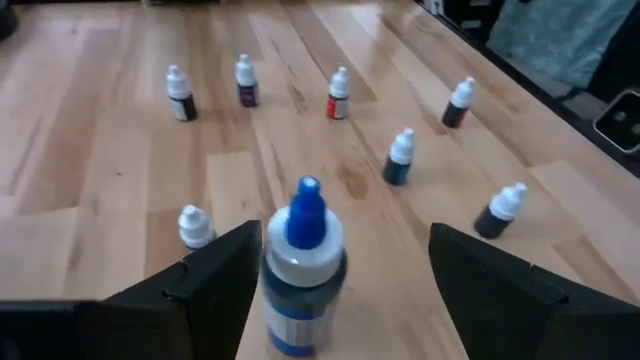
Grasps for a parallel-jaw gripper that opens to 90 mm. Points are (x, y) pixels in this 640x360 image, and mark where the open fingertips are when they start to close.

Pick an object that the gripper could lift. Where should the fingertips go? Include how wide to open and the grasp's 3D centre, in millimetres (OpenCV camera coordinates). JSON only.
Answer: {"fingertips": [[372, 157], [423, 174]], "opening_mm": 40, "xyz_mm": [58, -13, 250]}

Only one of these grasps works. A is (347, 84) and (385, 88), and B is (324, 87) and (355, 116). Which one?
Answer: B

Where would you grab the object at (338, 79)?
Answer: [[317, 99], [358, 104]]

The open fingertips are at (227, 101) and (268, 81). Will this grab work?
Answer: Yes

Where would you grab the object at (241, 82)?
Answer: [[227, 91], [269, 89]]

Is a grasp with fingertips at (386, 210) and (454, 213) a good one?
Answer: No

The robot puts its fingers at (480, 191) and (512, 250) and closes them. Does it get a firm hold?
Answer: Yes

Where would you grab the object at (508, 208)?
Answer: [[458, 224], [529, 213]]

